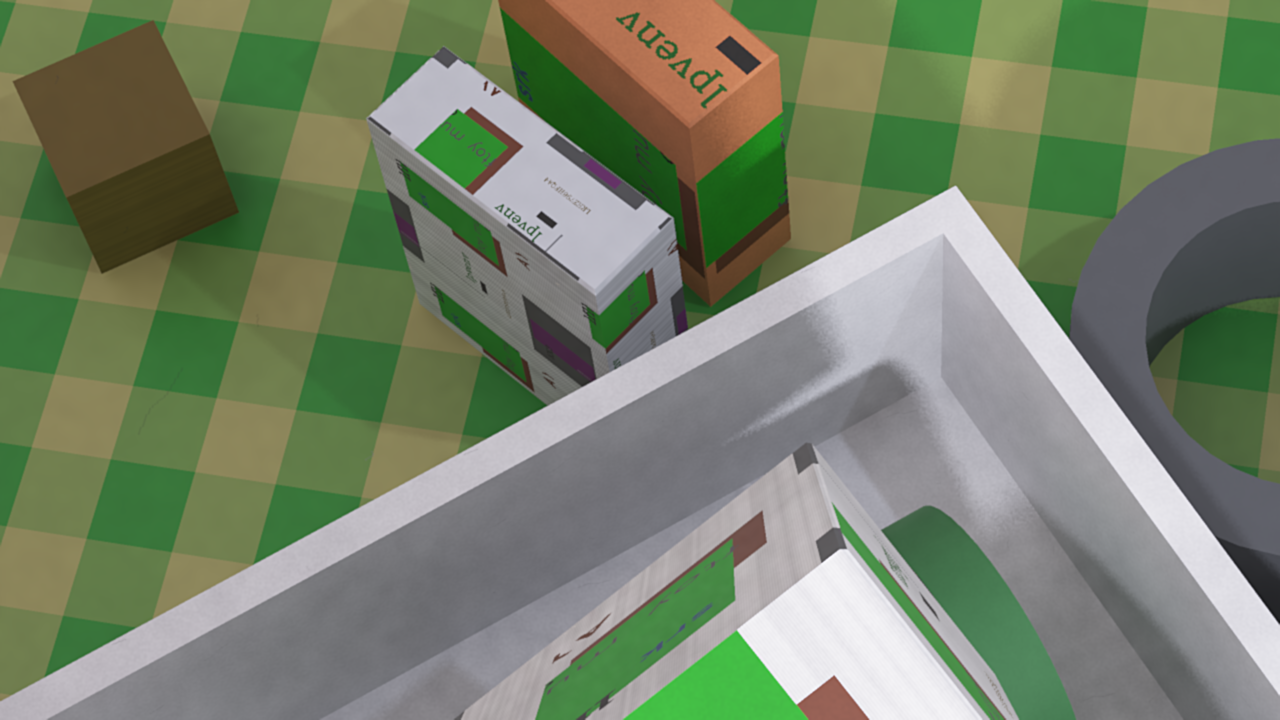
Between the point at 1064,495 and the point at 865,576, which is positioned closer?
the point at 865,576

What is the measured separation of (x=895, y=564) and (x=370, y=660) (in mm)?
200

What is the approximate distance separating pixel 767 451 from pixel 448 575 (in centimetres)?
8.9

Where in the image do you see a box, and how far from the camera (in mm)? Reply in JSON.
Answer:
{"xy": [667, 117], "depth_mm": 737}

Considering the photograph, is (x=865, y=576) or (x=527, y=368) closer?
(x=865, y=576)

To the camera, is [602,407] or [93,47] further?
[93,47]

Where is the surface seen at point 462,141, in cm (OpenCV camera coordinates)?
(-4.1, -5.0, 72.8)

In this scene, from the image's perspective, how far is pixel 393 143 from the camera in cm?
73.3

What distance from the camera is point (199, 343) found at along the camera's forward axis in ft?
2.670

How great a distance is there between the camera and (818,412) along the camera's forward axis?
76.8cm

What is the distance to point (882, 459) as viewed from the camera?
2.560 ft

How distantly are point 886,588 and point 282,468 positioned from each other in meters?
0.330

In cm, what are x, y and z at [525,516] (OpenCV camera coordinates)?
(-2.6, 3.6, 73.0)

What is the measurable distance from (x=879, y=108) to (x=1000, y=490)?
11.6 cm

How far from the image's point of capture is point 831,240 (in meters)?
0.814

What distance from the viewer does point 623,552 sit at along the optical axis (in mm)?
774

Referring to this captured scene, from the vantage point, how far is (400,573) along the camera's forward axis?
0.720 meters

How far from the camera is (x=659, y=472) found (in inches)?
29.48
